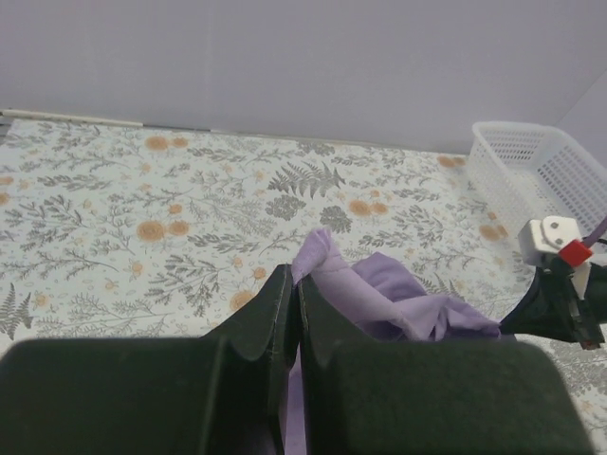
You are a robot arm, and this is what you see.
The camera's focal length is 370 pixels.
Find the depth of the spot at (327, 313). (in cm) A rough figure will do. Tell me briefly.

Estimated at 10 centimetres.

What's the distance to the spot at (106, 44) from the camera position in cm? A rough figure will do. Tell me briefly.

About 60 centimetres from the camera.

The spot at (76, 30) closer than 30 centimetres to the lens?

no

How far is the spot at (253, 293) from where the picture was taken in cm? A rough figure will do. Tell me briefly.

The spot at (253, 293) sits about 53 centimetres away.

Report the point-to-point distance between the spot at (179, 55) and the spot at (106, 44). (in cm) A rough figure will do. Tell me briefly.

roughly 11 centimetres

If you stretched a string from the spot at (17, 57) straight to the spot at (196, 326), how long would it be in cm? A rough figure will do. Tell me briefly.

roughly 53 centimetres

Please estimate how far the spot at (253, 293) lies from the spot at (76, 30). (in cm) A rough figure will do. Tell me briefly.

Roughly 49 centimetres in a straight line.

